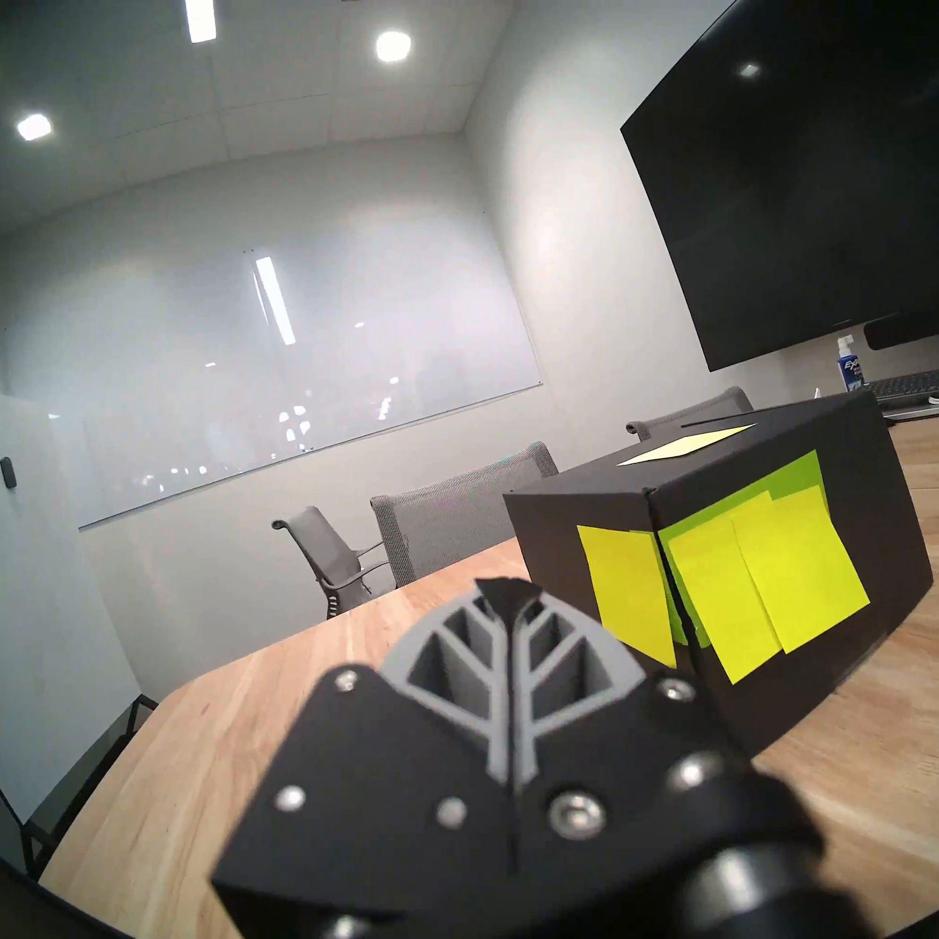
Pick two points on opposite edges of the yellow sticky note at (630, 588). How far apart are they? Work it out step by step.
Actual span ≈ 7.7 cm
Endpoints: (615, 530), (647, 655)
Span in the image = √((647 - 615)² + (655 - 530)²) = 129 px
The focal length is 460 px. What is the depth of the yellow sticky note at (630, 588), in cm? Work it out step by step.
Distance from the camera = focal length · actual span / span in the image = 460 · 7.7 / 129 = 27.5 cm
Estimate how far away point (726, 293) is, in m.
1.402
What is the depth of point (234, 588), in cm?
229.0
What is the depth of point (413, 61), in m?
2.129
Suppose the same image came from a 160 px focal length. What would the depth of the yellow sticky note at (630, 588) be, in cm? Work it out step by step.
Distance from the camera = focal length · actual span / span in the image = 160 · 7.7 / 129 = 9.6 cm
